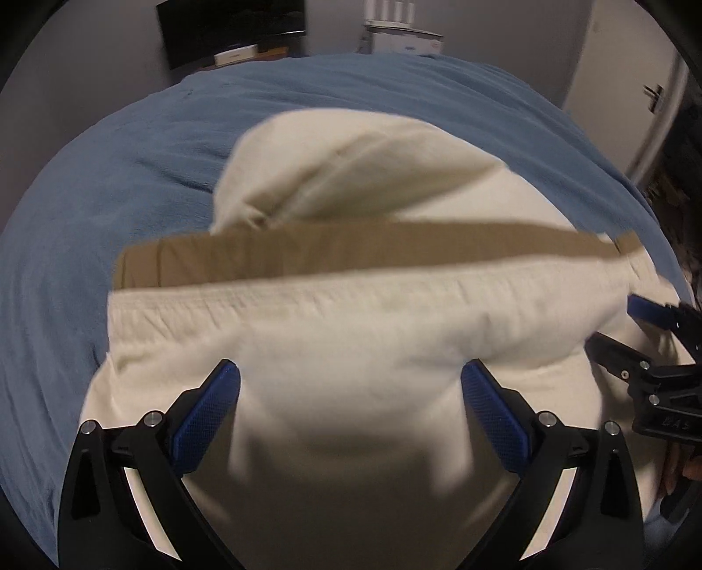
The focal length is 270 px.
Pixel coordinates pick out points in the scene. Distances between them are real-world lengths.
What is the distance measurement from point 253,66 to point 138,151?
0.380m

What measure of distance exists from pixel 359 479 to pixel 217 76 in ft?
2.505

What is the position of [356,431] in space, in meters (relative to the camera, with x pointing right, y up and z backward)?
(0.002, -0.057, -0.096)

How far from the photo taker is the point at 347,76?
400 mm

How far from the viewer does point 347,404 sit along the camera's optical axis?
0.099 metres

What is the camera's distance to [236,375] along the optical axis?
0.334 ft

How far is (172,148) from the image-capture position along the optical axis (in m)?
0.295

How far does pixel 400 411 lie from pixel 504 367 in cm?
5.2

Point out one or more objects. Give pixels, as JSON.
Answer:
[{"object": "dark screen", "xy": [232, 31]}, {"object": "blue blanket", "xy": [109, 197]}]

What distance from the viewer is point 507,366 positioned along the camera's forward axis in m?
0.105

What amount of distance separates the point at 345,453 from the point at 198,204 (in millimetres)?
275

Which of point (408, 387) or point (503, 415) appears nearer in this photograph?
point (503, 415)

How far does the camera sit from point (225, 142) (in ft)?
0.972

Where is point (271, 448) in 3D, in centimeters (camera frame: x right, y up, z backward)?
(-3.3, -6.6, -9.3)

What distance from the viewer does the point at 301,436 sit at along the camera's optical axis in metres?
0.096

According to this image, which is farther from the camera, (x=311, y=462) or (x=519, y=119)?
(x=519, y=119)

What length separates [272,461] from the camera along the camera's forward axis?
9.1 cm

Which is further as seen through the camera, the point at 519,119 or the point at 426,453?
the point at 519,119
